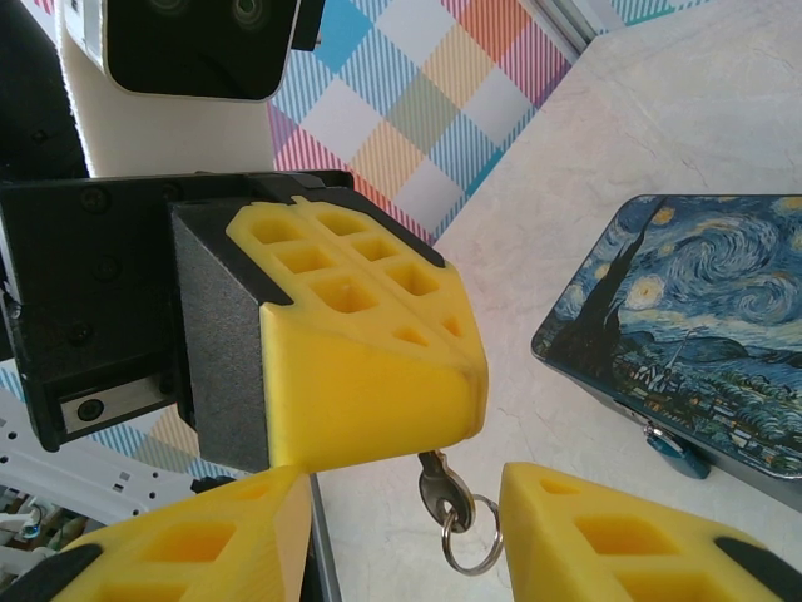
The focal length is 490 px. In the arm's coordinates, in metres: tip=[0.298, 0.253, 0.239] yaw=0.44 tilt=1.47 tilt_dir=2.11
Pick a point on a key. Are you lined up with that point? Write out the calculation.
Key: at (434, 487)
Where the gripper would land, going straight down: (403, 488)
Offset right in the image ≈ 0.001 m
Offset up in the image ≈ 0.004 m
Image right, in the arm's axes = (cos(yaw), sin(yaw)) = (cos(0.44), sin(0.44)) = (0.905, 0.426)
Image up, in the arm's axes = (-sin(yaw), cos(yaw)) = (-0.426, 0.905)
Move = offset right × image right + offset up × image up = 0.001 × (0.905, 0.426) + 0.004 × (-0.426, 0.905) = (-0.001, 0.004) m
Target = tip + move = (0.298, 0.253) + (-0.001, 0.004) = (0.297, 0.257) m
Length of the move = √((-0.001)² + 0.004²) = 0.004 m
Lined up (within 0.02 m)? 0.004 < 0.02, so yes
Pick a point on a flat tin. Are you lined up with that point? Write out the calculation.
Flat tin: at (702, 314)
Where the gripper would land, going straight down: (403, 488)
Offset right in the image ≈ 0.059 m
Offset up in the image ≈ 0.138 m
Image right, in the arm's axes = (cos(yaw), sin(yaw)) = (cos(0.44), sin(0.44)) = (0.905, 0.426)
Image up, in the arm's axes = (-sin(yaw), cos(yaw)) = (-0.426, 0.905)
Move = offset right × image right + offset up × image up = 0.059 × (0.905, 0.426) + 0.138 × (-0.426, 0.905) = (-0.005, 0.150) m
Target = tip + move = (0.298, 0.253) + (-0.005, 0.150) = (0.293, 0.403) m
Length of the move = √((-0.005)² + 0.150²) = 0.150 m
Lined up (within 0.02 m)? 0.150 ≥ 0.02, so no
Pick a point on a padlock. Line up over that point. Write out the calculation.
Padlock: at (677, 450)
Where the gripper would land, going straight down: (403, 488)
Offset right in the image ≈ 0.007 m
Offset up in the image ≈ 0.114 m
Image right, in the arm's axes = (cos(yaw), sin(yaw)) = (cos(0.44), sin(0.44)) = (0.905, 0.426)
Image up, in the arm's axes = (-sin(yaw), cos(yaw)) = (-0.426, 0.905)
Move = offset right × image right + offset up × image up = 0.007 × (0.905, 0.426) + 0.114 × (-0.426, 0.905) = (-0.042, 0.106) m
Target = tip + move = (0.298, 0.253) + (-0.042, 0.106) = (0.256, 0.359) m
Length of the move = √((-0.042)² + 0.106²) = 0.114 m
Lined up before the move (within 0.02 m)? 0.114 ≥ 0.02, so no
